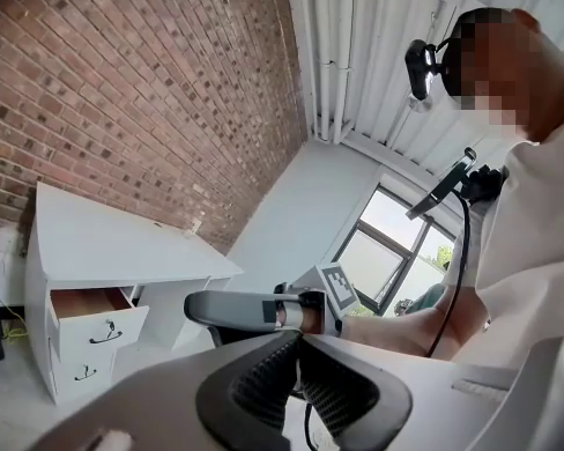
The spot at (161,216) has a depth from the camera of 4 ft.
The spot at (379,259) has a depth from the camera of 7 ft.
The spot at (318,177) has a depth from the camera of 8 ft.
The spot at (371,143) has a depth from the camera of 7 ft.
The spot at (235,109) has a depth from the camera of 4 ft.
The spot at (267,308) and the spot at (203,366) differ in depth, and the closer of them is the spot at (203,366).
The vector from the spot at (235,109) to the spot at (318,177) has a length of 5 ft.
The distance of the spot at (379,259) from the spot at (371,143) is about 5 ft.
